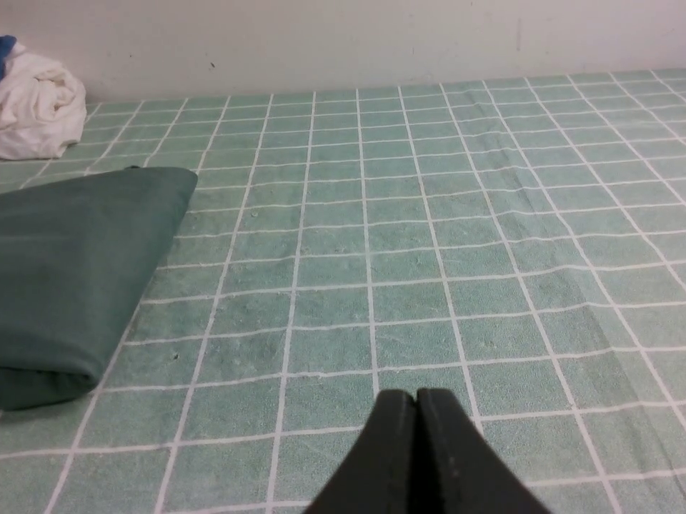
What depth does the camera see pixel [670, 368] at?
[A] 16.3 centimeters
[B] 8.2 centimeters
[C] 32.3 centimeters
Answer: C
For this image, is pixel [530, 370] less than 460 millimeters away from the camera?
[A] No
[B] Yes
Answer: B
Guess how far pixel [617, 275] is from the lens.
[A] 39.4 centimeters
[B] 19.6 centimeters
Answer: A
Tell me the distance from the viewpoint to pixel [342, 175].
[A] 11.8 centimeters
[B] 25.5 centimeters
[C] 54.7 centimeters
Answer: C
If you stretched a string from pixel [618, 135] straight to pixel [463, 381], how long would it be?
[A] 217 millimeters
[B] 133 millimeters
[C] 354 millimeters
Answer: C
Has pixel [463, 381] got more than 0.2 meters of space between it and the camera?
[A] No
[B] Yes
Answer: B
